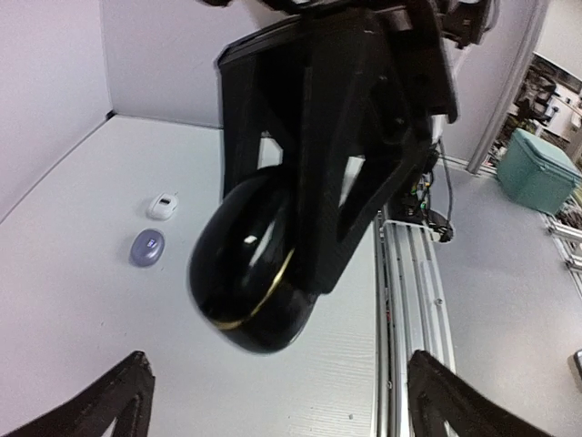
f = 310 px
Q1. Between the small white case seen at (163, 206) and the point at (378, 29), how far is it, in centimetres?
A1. 48.5

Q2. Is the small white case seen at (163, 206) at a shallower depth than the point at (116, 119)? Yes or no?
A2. Yes.

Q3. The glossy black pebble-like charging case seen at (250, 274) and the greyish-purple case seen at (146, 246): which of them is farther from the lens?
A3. greyish-purple case

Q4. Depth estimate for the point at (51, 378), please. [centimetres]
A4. 27.9

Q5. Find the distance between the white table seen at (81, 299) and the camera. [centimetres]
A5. 37.1

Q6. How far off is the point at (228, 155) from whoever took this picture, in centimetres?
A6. 10.1

